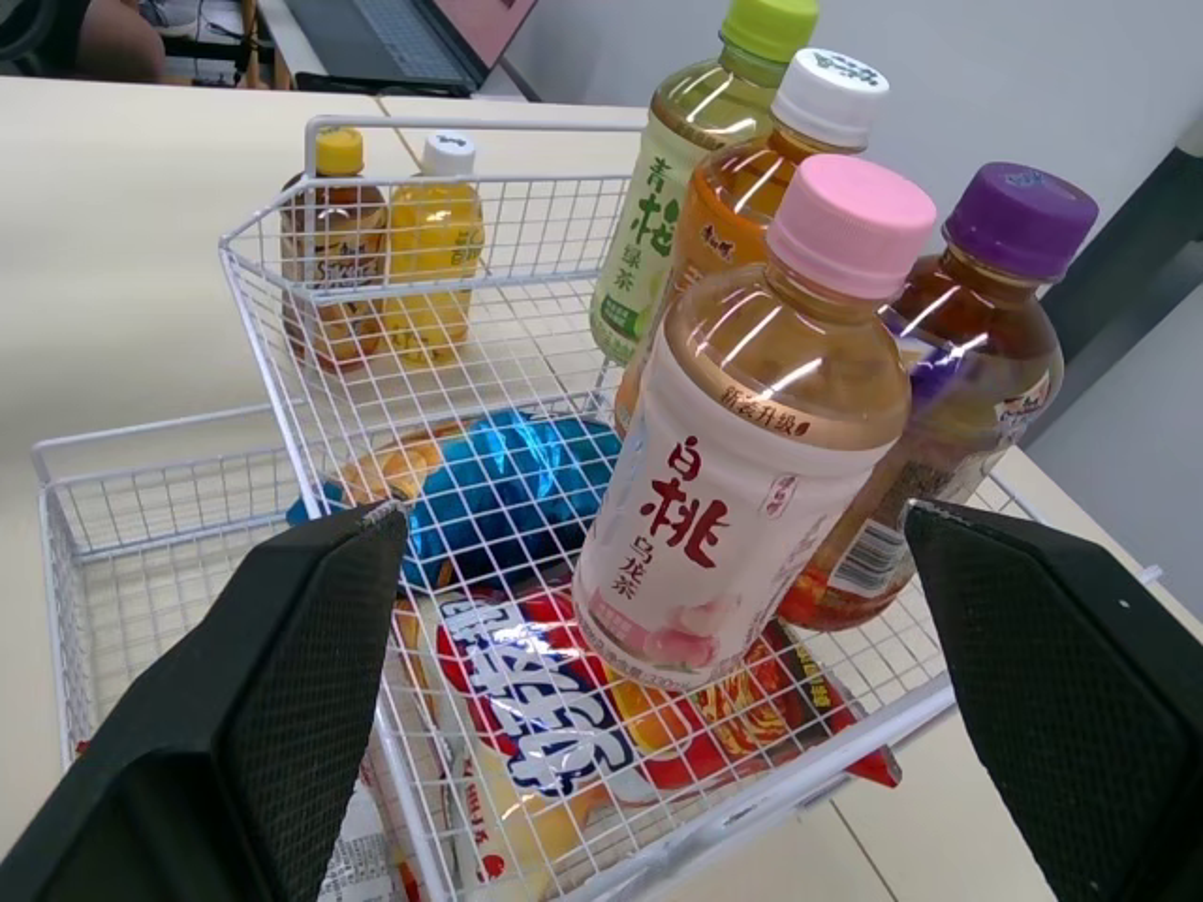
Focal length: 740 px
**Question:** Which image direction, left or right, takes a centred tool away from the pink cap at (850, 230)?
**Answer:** left

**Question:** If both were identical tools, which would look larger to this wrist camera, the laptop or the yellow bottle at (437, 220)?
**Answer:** the yellow bottle

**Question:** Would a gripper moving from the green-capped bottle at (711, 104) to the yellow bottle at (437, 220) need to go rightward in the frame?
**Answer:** no

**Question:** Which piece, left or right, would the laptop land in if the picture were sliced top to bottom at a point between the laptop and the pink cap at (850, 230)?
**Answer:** left

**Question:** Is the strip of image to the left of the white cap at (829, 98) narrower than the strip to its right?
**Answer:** no

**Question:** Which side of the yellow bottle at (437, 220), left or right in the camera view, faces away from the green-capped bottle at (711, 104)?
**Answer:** left

